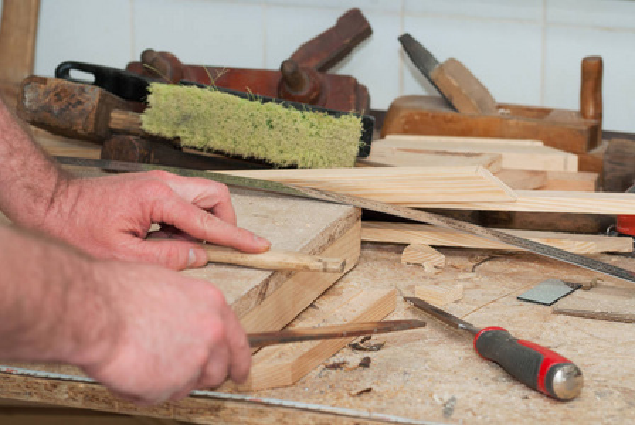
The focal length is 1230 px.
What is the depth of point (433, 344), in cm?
91.7
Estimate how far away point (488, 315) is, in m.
0.967
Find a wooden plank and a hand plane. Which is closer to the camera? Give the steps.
Wooden plank: at (396, 183), depth ≈ 106.8 cm
Hand plane: at (291, 71), depth ≈ 131.6 cm
Compare the depths: 106.8 < 131.6
Closer to the camera: wooden plank
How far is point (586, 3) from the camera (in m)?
1.476
